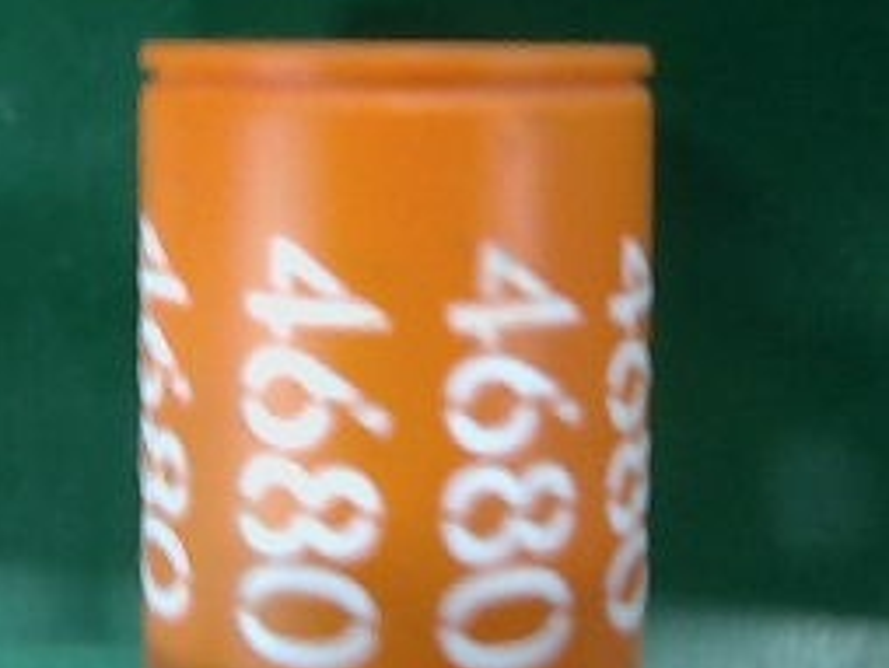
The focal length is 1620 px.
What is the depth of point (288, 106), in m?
0.125
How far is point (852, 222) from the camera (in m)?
0.164
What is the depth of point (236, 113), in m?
0.127
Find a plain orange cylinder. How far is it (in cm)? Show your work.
Pixel: (390, 232)
Edge pixels: (141, 522), (645, 522)
Span in pixels = 645 - 141 = 504 px
Physical span ≈ 4.2 cm
Distance from the camera = focal length * physical span / span in pixels = 1620 * 4.2 / 504 = 13.5 cm
